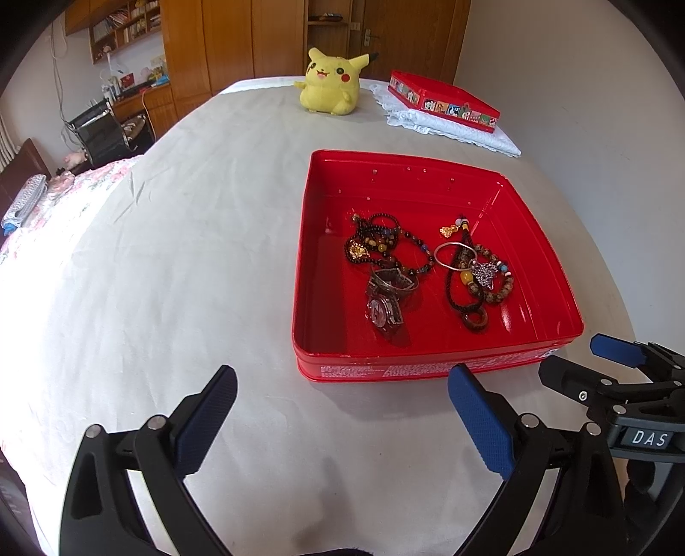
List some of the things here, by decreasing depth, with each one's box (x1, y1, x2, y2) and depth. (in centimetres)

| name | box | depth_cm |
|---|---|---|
| white cloth | [369, 83, 521, 157] | 47.7 |
| red box | [388, 71, 500, 133] | 44.6 |
| yellow Pikachu plush toy | [294, 48, 377, 115] | 40.9 |
| white cloth | [0, 88, 632, 556] | 24.4 |
| red box | [292, 151, 584, 382] | 21.9 |

